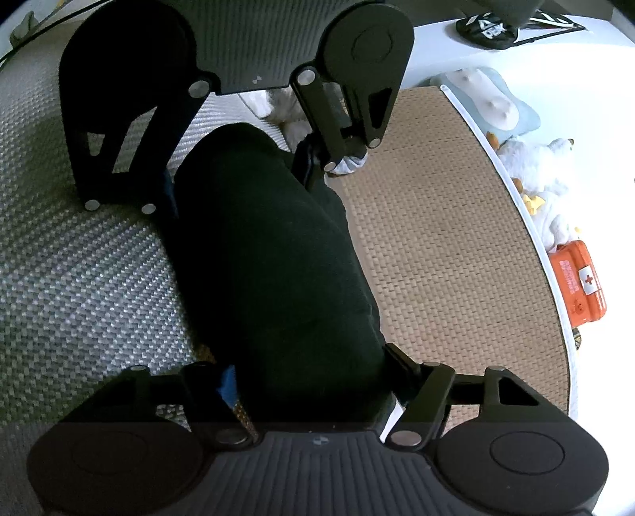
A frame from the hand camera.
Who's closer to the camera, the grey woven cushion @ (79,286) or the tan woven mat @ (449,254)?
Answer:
The grey woven cushion is closer to the camera.
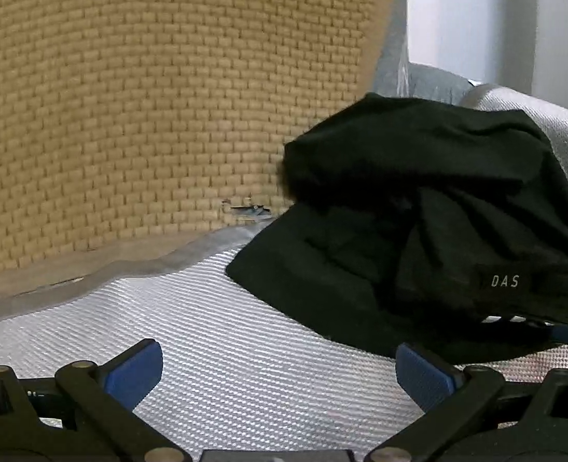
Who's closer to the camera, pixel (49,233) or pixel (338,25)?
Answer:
Pixel (49,233) is closer to the camera.
